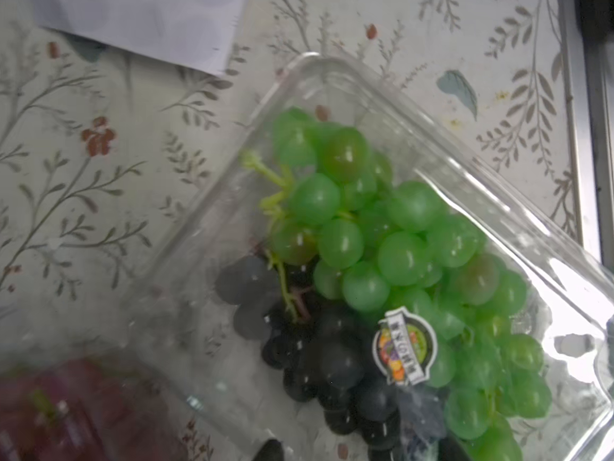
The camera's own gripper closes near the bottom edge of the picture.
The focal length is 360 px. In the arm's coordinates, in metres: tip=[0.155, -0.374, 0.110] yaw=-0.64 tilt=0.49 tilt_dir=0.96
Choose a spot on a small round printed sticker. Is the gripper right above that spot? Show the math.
Small round printed sticker: pixel (403, 344)
Where the gripper would land: (359, 390)
Offset right in the image ≈ 0.016 m
Offset up in the image ≈ 0.022 m
Image right, in the arm's axes = (cos(yaw), sin(yaw)) = (cos(-0.64), sin(-0.64)) = (0.802, -0.597)
Image up, in the arm's axes = (-sin(yaw), cos(yaw)) = (0.597, 0.802)
Move = offset right × image right + offset up × image up = 0.016 × (0.802, -0.597) + 0.022 × (0.597, 0.802) = (0.026, 0.008) m
Goal = tip + move = (0.155, -0.374) + (0.026, 0.008) = (0.181, -0.366) m
Distance to move = √(0.026² + 0.008²) = 0.027 m
Lined up (within 0.02 m)? 0.027 ≥ 0.02, so no
